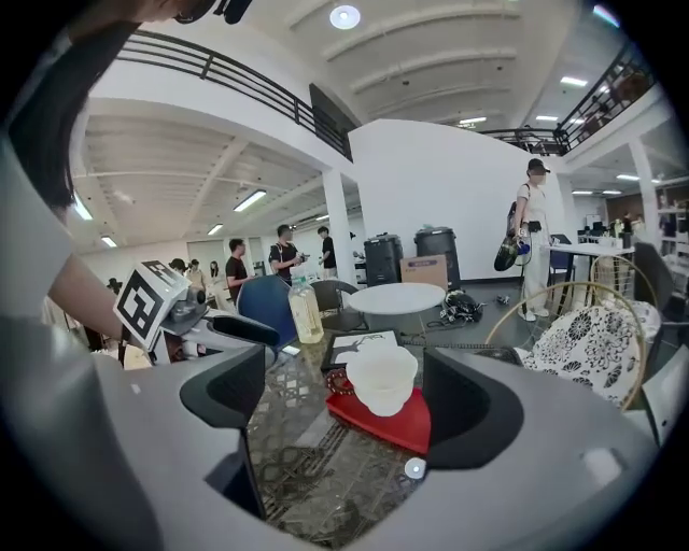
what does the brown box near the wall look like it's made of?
cardboard
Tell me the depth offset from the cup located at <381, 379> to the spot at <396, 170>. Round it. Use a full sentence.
The distance from the camera to the spot at <396, 170> exceeds that to the cup located at <381, 379> by 260 cm.
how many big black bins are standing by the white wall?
two
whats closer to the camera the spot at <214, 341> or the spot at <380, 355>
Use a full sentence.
Looking at the spot at <214, 341> and the spot at <380, 355>, what sits nearer the lens is the spot at <214, 341>.
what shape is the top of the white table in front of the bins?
round
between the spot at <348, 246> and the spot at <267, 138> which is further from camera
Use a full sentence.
From the camera's viewpoint, the farther of the spot at <348, 246> and the spot at <267, 138> is the spot at <348, 246>.
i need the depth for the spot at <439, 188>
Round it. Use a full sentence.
From where the picture was taken, the spot at <439, 188> is about 251 cm away.
